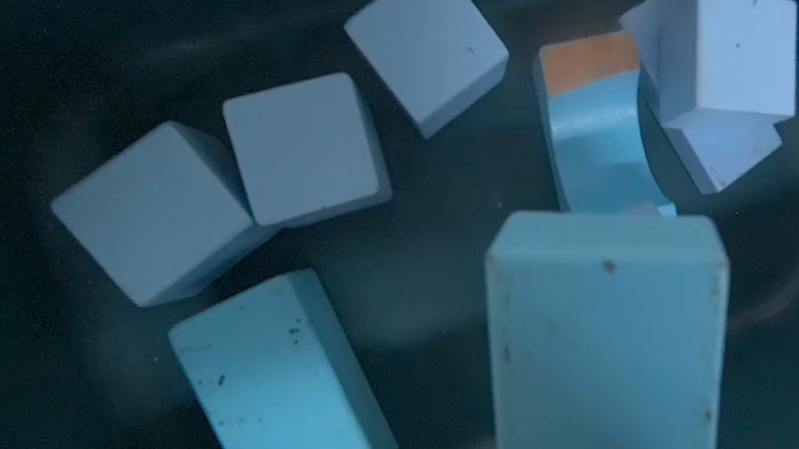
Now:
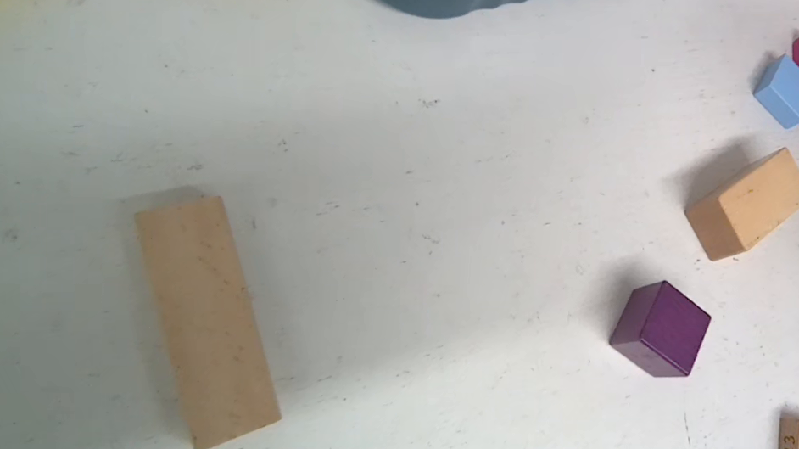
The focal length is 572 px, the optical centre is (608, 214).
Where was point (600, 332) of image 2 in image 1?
out of view
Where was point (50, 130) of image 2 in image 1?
out of view
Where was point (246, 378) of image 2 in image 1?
out of view
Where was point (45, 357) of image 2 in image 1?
out of view
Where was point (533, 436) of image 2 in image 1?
out of view
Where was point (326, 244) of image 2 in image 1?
out of view
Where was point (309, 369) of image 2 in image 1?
out of view
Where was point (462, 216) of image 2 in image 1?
out of view
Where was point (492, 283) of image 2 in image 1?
out of view
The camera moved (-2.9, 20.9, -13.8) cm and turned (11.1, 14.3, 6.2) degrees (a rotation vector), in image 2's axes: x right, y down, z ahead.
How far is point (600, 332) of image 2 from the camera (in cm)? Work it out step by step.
In image 1: out of view, so can't triangulate
Depth by eye ≈ 26.5 cm
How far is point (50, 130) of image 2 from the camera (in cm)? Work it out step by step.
In image 1: out of view, so can't triangulate
Depth by eye ≈ 19.0 cm
